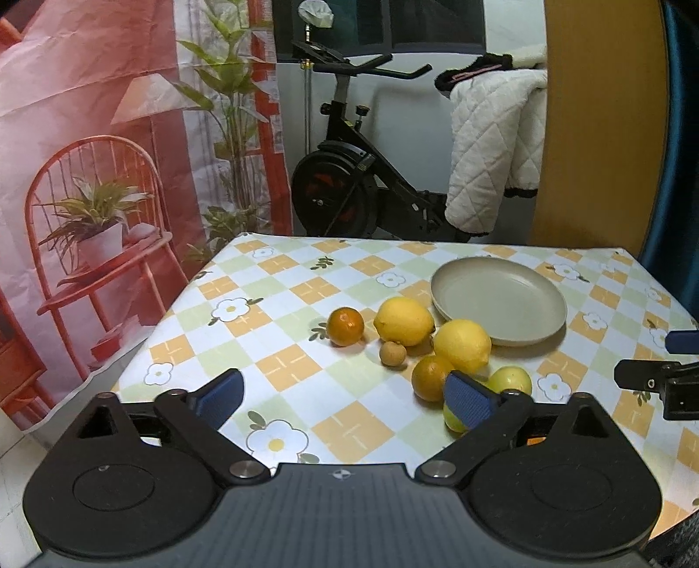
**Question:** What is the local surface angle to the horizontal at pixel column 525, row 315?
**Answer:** About 3 deg.

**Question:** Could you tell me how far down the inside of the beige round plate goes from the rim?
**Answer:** About 0.020 metres.

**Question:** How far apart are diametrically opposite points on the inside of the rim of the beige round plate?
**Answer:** About 0.184 metres.

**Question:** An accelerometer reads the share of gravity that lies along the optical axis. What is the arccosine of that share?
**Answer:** About 57 deg.

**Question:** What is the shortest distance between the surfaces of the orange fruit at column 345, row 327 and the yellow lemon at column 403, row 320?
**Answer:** About 0.015 metres.

